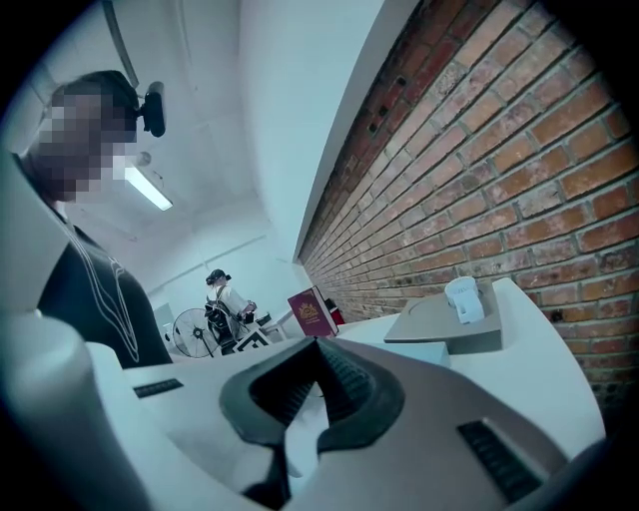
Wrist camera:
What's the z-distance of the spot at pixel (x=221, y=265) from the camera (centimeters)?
About 231.9 centimeters
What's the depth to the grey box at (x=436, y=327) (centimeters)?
About 23.4 centimeters
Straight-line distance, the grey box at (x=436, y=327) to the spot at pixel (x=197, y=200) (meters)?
About 3.242 meters
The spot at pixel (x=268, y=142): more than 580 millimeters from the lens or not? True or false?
True
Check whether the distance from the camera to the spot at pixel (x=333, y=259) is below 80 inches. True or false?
True
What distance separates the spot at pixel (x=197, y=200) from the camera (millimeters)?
About 2126 millimeters
